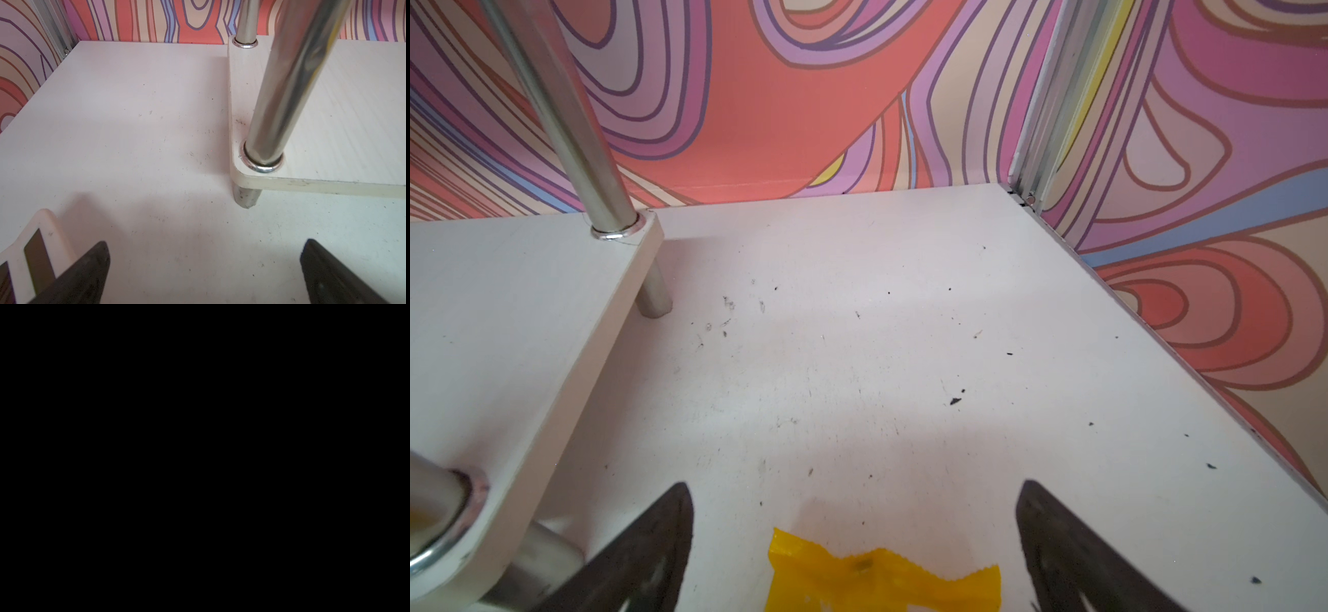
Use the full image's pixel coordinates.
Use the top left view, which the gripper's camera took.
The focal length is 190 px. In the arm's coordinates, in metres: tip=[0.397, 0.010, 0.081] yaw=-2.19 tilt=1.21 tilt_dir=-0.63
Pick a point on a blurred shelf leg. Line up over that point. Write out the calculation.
Blurred shelf leg: at (292, 71)
Where the gripper would land: (200, 282)
Gap right in the picture ≈ 0.037 m
Gap up in the picture ≈ 0.051 m
Picture right, in the arm's axes = (cos(yaw), sin(yaw)) = (cos(-2.19), sin(-2.19)) = (-0.580, -0.814)
Picture up, in the arm's axes = (-sin(yaw), cos(yaw)) = (0.814, -0.580)
Move = gap right * picture right + gap up * picture up = 0.037 * (-0.580, -0.814) + 0.051 * (0.814, -0.580) = (0.020, -0.060) m
Target = tip + move = (0.397, 0.010) + (0.020, -0.060) = (0.417, -0.050) m
Distance to move = sqrt(0.020^2 + (-0.060)^2) = 0.063 m
Lined up before moving (within 0.02 m)? 0.063 >= 0.02, so no
